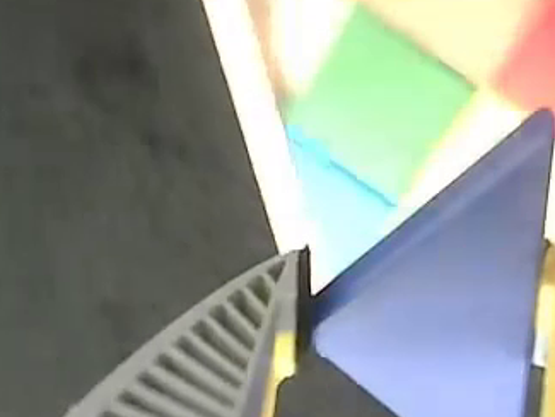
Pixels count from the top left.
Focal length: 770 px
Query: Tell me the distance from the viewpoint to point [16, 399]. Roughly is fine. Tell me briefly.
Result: Point [16, 399] is at a depth of 0.27 meters.
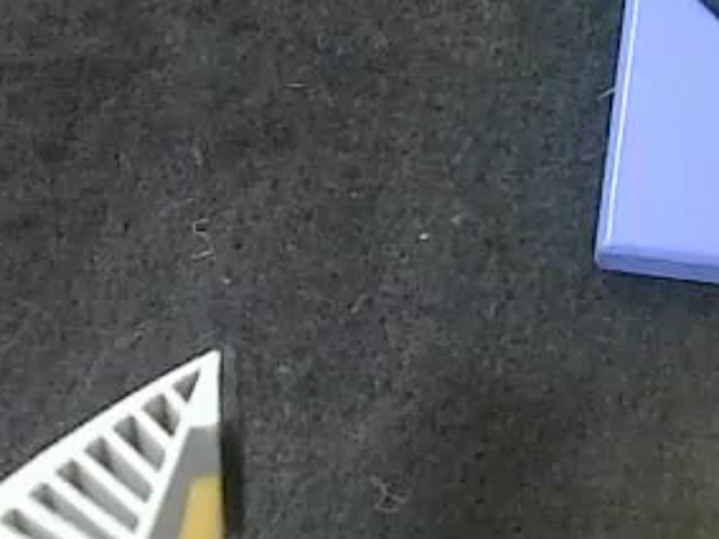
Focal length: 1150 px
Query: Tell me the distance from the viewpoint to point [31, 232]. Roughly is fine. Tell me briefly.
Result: Point [31, 232] is at a depth of 0.17 meters.
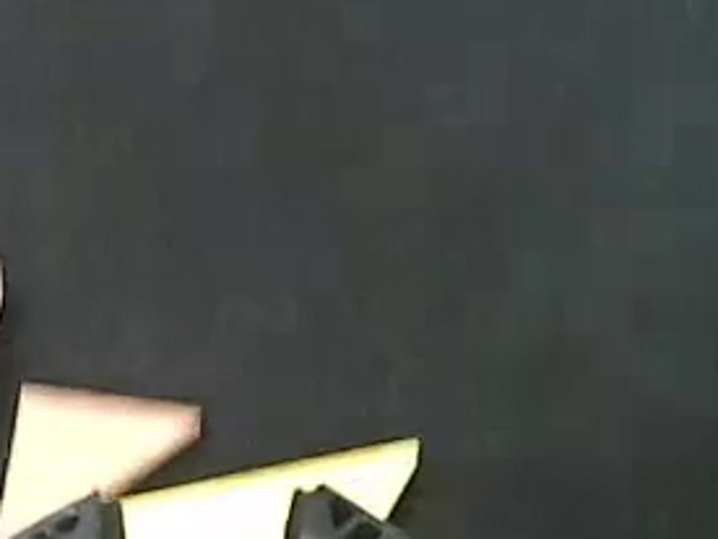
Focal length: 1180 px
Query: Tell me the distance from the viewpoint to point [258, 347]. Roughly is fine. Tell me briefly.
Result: Point [258, 347] is at a depth of 0.23 meters.
